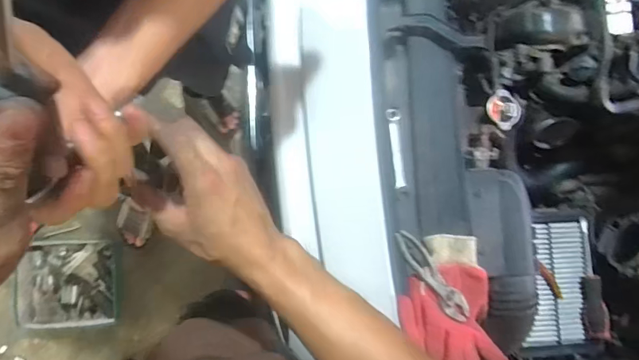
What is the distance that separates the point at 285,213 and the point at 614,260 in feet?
1.758

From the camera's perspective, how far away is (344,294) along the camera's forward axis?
0.374 m

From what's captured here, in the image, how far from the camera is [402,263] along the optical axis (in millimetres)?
582

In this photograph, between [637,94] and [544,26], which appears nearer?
[637,94]

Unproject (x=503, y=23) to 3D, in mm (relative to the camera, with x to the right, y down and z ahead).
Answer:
(308, -262, 793)

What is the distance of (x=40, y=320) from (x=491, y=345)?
1.248m

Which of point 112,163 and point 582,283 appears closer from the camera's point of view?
point 112,163

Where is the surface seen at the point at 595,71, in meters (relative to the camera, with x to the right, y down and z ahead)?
(0.423, -0.165, 0.730)

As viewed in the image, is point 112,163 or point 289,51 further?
point 289,51

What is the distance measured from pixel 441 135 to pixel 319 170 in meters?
0.181

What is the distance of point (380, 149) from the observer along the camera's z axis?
1.997 ft

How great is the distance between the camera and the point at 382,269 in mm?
585

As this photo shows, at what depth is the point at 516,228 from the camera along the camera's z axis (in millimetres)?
647

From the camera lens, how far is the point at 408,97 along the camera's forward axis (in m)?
0.663

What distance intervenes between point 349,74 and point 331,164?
125mm

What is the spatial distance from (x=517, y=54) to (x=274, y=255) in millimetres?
593

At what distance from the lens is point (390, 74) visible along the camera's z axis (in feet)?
2.193

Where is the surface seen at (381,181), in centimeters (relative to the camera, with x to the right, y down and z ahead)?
(8.1, 0.3, 59.8)

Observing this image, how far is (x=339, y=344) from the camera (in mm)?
353

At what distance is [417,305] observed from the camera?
0.584 metres

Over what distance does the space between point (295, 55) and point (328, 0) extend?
8.8cm

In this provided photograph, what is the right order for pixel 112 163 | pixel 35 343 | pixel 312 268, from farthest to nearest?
1. pixel 35 343
2. pixel 312 268
3. pixel 112 163

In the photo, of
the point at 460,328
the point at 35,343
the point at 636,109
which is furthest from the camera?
the point at 35,343
